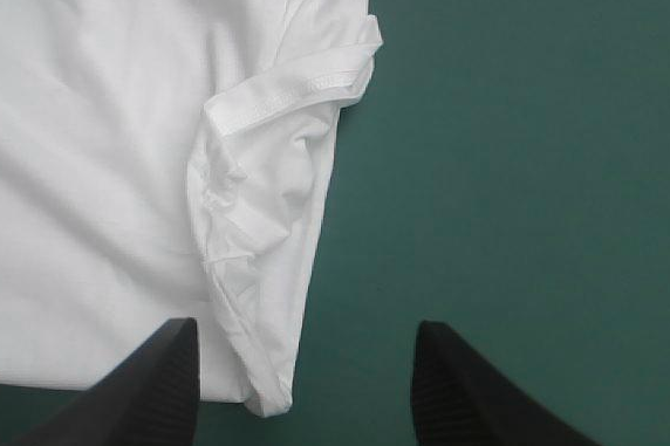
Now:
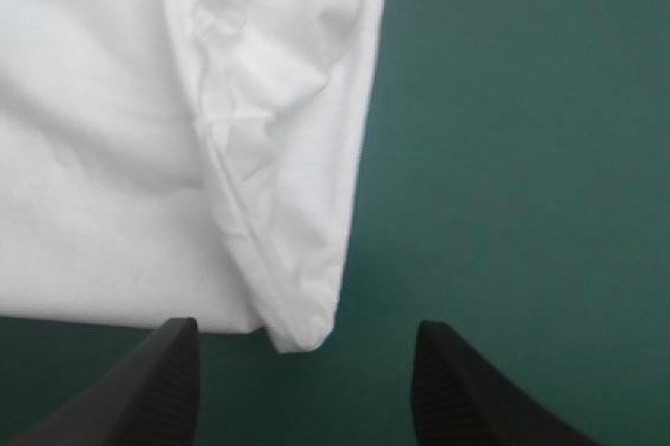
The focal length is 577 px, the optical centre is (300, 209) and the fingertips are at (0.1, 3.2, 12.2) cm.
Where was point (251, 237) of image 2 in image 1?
[245, 333]
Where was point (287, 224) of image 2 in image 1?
[262, 330]
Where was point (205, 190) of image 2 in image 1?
[212, 304]
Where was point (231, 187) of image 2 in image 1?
[229, 302]
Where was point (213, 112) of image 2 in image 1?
[215, 254]
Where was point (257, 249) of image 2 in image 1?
[249, 341]
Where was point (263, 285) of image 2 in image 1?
[255, 365]
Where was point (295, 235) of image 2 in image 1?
[267, 339]
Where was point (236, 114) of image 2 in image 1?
[229, 254]
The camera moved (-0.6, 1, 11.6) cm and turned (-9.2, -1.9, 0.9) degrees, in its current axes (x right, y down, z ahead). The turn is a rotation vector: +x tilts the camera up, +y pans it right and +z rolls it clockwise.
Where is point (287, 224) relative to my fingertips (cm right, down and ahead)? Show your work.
Match in image 1: (262, 330)
Lens distortion: small
With the camera's turn undone = (262, 330) rotated by (9.2, 1.9, -0.9) degrees = (283, 236)
Disparity in y = 236 − 224 = 12 px
Pixels from centre = 236 − 209 = 27 px
Depth = (focal length × move down − pixels from centre × move ahead) ÷ disparity = (577 × 1 − 27 × 11.6) ÷ 12 = (577 − 313.2) ÷ 12 = 263.8 ÷ 12 = 22.0 cm
Right of the camera = (x − centre x) × depth ÷ focal length = (287 − 300) × 22.0 ÷ 577 = -0.5 cm
Down from the camera = (y − centre y) × depth ÷ focal length = (224 − 209) × 22.0 ÷ 577 = 0.6 cm
From the fingertips = (right, down, depth) − fingertips = (-0.5, 0.6, 22.0) − (0.1, 3.2, 12.2) = (-0.6, -2.6, 9.8) cm
Would the fingertips close on that exact spot? no
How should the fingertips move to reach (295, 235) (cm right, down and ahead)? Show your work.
Match in image 1: (267, 339)
Lens distortion: small, but there's too little parallax to triangulate reliably
Depth by eye ≈ 21.7 cm
Right of the camera = (x − centre x) × depth ÷ focal length = (295 − 300) × 21.7 ÷ 577 = -0.2 cm
Down from the camera = (y − centre y) × depth ÷ focal length = (235 − 209) × 21.7 ÷ 577 = 1.0 cm
From the fingertips = (right, down, depth) − fingertips = (-0.2, 1.0, 21.7) − (0.1, 3.2, 12.2) = (-0.3, -2.2, 9.5) cm
Would the fingertips close on that exact spot? no
